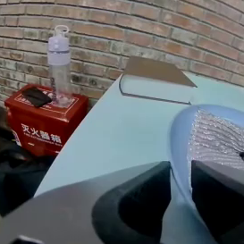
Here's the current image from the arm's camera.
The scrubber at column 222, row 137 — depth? About 13cm.
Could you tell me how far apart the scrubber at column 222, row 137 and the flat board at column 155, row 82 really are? Around 18cm, point to point.
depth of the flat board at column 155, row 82 Close to 26cm.
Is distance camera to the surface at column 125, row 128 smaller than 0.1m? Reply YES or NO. NO.
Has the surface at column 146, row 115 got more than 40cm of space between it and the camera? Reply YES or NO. NO.
